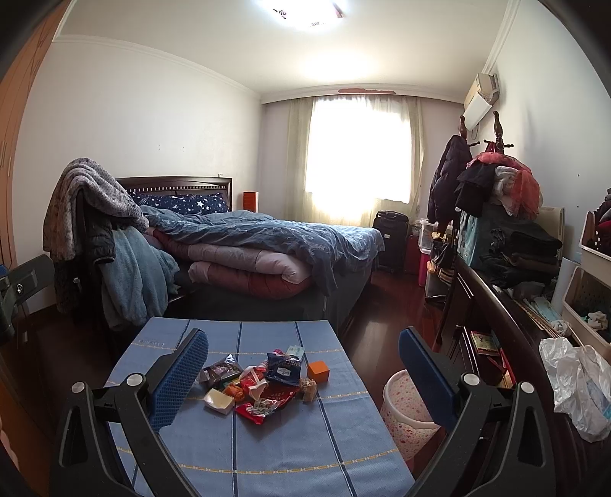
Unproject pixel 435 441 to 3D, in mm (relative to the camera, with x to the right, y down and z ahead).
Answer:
(567, 756, 655)

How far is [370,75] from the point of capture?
7.306 ft

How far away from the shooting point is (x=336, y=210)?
3.28 m

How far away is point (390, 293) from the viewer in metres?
2.21

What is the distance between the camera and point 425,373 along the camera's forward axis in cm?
8.0

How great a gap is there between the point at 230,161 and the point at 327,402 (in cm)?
330.3

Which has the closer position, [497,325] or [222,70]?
[497,325]

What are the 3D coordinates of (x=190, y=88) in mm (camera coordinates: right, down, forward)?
(-1349, -2104, 2007)

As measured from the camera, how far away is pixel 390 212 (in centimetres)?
274.3

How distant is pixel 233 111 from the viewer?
2770mm

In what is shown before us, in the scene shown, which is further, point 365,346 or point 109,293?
point 365,346

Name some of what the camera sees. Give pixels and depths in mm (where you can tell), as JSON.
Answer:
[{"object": "pale block", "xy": [219, 400], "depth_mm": 360}, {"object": "white plastic bag", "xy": [581, 386]}, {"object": "dark wrapper", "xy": [222, 371], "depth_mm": 430}, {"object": "trash", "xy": [256, 382], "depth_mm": 396}, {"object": "bin", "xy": [405, 417], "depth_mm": 421}, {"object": "red packet", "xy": [267, 403], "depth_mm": 370}]

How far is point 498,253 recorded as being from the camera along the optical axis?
0.68 meters

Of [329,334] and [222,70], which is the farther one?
[222,70]

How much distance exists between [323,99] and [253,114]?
3.731ft

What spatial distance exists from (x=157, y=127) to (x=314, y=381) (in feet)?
8.85

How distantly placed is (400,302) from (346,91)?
9.559ft

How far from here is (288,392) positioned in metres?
0.39
